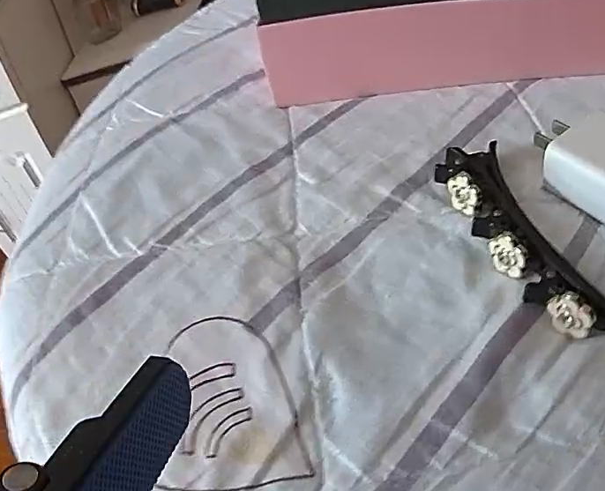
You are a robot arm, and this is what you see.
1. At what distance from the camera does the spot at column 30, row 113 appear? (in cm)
93.9cm
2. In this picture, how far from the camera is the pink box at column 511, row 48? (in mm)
232mm
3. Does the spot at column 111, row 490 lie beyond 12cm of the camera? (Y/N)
N
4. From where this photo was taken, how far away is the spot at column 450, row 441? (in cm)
13.8cm
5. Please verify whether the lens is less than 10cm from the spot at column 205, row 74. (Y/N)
N
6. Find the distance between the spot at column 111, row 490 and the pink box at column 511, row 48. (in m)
0.241m
